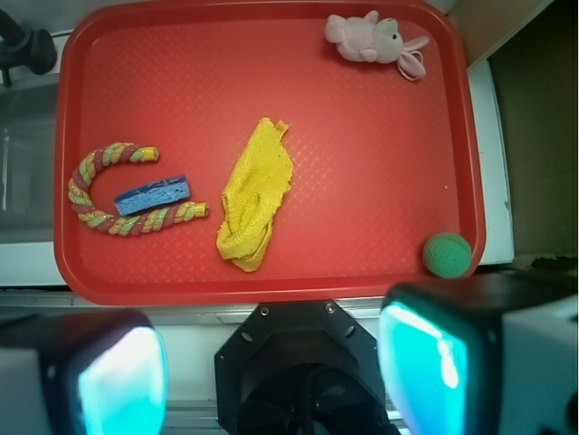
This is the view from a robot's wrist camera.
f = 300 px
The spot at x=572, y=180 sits 9 in from the camera.
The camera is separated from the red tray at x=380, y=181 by 12 in.
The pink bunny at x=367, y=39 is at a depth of 11 in.
